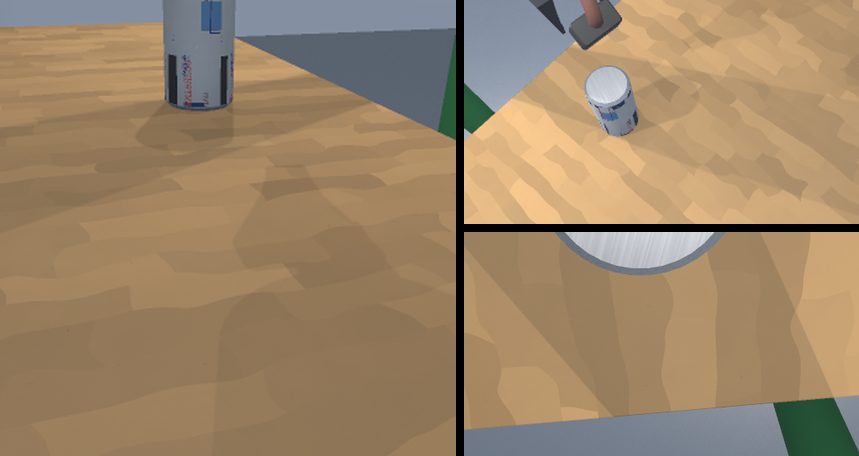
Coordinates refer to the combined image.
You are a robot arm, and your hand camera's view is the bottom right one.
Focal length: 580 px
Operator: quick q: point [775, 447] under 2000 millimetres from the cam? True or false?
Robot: true
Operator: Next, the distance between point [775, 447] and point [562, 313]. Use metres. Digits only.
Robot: 1.029
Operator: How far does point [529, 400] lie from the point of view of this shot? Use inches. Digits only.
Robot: 14.1
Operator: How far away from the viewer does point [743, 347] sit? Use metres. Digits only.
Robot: 0.340
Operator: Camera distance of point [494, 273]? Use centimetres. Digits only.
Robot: 31.8
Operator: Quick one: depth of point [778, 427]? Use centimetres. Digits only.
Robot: 125.4
